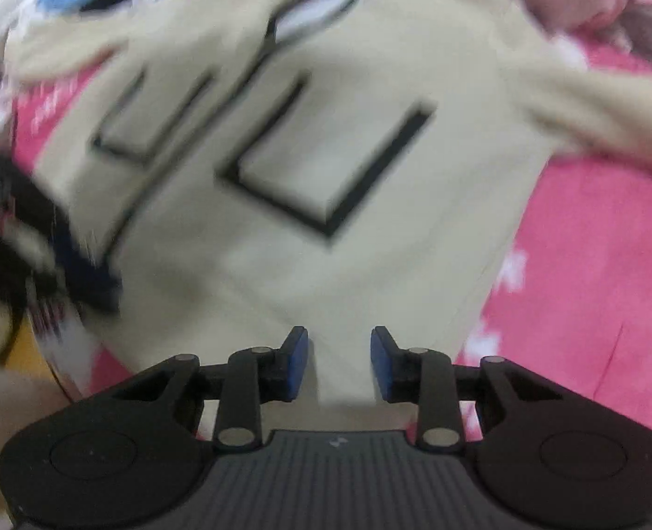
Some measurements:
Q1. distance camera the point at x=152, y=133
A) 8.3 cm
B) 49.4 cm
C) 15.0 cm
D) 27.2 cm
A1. D

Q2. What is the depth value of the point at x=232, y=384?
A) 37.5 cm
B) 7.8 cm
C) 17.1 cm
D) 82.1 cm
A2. B

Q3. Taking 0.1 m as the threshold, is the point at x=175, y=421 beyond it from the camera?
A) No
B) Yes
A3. A

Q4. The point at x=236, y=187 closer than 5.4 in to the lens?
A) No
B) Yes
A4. A

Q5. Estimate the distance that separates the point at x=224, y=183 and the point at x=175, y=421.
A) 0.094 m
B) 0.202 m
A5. B

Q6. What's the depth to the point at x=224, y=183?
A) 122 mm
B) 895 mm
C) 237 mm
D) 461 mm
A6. C

